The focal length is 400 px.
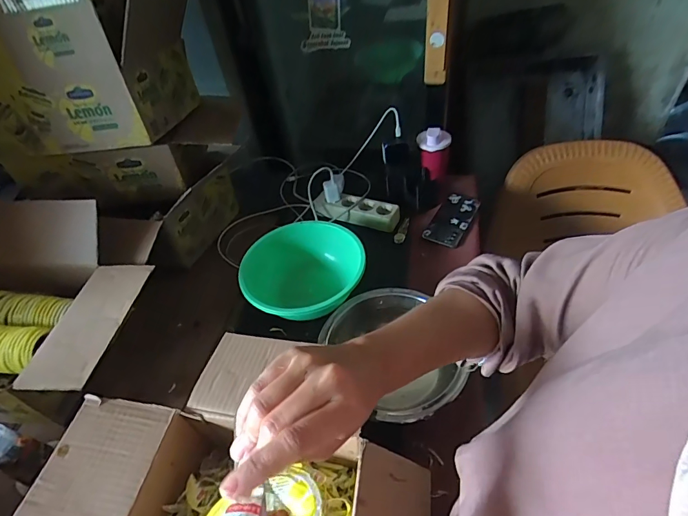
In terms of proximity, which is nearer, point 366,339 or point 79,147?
point 366,339

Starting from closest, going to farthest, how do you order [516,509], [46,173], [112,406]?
[516,509]
[112,406]
[46,173]

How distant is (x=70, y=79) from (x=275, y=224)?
469 millimetres

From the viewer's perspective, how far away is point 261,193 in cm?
116.5

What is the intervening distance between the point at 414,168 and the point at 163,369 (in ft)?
2.166

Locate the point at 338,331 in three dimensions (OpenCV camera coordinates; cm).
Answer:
(-0.9, 12.6, 69.4)

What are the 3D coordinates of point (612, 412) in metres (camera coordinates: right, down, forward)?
(0.145, 0.083, 0.217)

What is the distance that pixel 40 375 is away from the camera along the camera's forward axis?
0.562m

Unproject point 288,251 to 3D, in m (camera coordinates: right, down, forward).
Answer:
(-0.113, -0.013, 0.823)

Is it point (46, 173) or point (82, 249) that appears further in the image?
point (46, 173)

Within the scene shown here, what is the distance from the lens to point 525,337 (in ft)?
1.153

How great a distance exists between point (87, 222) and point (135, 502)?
49.0cm

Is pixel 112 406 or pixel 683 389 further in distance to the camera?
pixel 112 406

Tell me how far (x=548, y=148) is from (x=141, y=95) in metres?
0.989

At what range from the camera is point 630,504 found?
19.2 cm

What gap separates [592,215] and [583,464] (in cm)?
109.7

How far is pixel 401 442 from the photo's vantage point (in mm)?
569

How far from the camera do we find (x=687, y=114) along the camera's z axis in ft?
6.969

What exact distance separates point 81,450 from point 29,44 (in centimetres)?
62.7

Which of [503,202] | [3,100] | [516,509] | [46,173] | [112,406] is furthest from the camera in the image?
[503,202]

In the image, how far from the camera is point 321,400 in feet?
0.733

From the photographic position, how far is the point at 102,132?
0.718 m

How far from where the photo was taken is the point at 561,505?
0.719 feet
